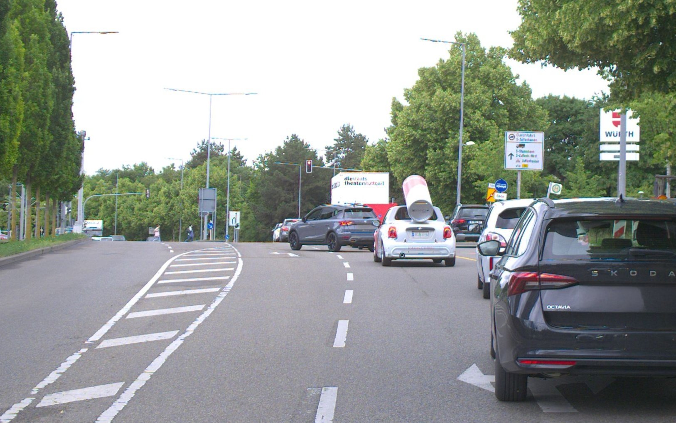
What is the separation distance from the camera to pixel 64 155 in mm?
52267

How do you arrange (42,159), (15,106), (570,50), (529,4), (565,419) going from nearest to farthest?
1. (565,419)
2. (570,50)
3. (529,4)
4. (15,106)
5. (42,159)

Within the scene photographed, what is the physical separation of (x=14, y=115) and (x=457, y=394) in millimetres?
26876

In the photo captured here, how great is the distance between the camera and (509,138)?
7250cm

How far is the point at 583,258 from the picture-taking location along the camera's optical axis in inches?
355

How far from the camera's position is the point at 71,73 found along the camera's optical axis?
170 feet

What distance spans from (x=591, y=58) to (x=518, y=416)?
15413 millimetres

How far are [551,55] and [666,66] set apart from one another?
2.93 m

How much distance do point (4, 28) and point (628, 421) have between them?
77.5ft

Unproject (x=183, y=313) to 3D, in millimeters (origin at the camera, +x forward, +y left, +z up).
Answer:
(18183, 1977, -1291)

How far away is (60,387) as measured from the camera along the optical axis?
445 inches

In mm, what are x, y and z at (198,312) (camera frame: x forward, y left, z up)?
(18166, 1775, -1278)

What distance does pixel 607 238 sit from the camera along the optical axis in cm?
912

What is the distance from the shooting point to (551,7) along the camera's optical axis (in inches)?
948

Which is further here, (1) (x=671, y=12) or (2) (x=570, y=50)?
(2) (x=570, y=50)

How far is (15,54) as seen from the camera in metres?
35.9

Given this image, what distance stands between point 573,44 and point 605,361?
15.4 metres

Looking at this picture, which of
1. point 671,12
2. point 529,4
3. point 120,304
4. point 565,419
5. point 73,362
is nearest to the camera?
point 565,419

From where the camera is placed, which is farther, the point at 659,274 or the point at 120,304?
the point at 120,304

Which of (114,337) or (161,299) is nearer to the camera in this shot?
(114,337)

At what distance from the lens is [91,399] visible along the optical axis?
1045 cm

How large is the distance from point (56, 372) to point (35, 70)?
30525 mm

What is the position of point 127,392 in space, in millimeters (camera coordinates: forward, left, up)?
(10853, 1604, -1364)
